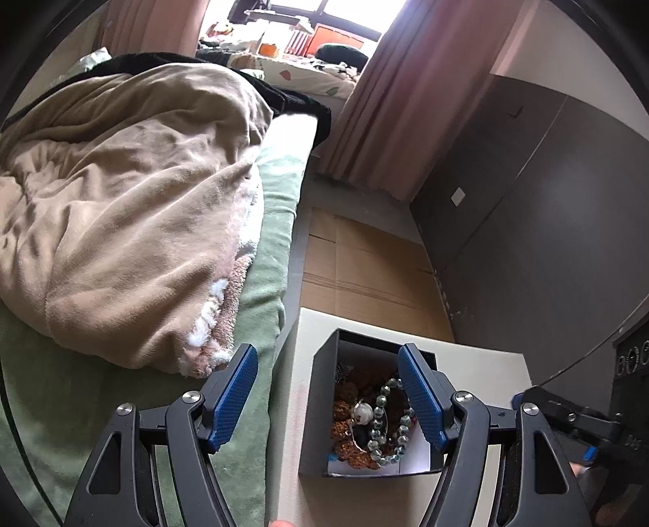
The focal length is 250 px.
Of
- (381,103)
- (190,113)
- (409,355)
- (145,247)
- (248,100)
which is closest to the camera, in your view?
(409,355)

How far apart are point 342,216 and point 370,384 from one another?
1.16m

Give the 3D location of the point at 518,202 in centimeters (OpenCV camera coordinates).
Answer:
(79.5, -32.7, 76.6)

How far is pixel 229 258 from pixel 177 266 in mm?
60

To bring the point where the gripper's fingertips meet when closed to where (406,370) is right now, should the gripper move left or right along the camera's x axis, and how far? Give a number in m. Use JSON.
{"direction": "right", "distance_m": 0.037}

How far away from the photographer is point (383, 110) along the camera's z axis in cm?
112.1

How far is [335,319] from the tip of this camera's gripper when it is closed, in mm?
150

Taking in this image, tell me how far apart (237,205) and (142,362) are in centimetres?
22.9

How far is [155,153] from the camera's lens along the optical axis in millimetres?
238

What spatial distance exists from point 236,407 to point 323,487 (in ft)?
0.48

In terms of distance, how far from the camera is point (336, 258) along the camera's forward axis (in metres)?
1.06

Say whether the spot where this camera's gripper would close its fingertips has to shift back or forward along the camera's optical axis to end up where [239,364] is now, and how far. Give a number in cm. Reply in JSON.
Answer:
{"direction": "back", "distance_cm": 3.3}

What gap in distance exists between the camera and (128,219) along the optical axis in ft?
0.59

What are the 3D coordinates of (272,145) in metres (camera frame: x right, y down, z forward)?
(-0.135, -0.343, 0.553)

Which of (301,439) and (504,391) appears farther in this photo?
(504,391)

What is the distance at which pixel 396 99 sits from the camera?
42.48 inches

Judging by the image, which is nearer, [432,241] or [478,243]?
[478,243]

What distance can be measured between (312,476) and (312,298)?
28.52 inches

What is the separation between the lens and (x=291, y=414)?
194 millimetres

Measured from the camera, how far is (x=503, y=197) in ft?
2.79

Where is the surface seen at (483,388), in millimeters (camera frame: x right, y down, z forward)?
(228, 156, 287)

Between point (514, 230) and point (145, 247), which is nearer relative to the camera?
point (145, 247)

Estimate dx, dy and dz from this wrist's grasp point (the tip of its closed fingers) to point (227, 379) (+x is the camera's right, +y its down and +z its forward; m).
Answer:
(-0.037, 0.003, -0.045)

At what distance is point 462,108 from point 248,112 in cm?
135.9

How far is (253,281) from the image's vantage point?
27.9cm

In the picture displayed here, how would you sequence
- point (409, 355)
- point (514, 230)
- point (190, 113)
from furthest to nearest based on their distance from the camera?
point (514, 230) > point (190, 113) > point (409, 355)

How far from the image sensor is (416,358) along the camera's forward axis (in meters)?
0.10
